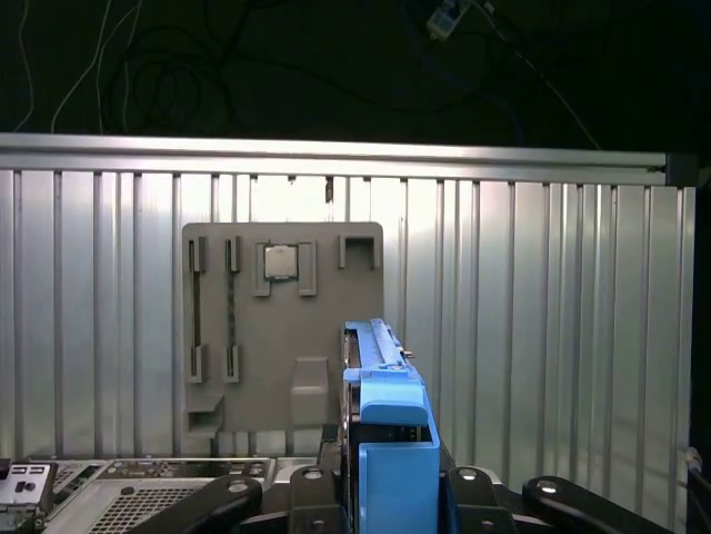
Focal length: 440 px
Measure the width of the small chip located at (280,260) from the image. Around 3.2 cm, I'd say.
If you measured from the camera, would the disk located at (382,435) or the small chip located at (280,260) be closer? Should be the disk.
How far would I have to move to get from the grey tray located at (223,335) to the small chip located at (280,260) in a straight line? 9.7 cm or so.
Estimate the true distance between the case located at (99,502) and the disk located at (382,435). Somewhere around 36.3 cm.
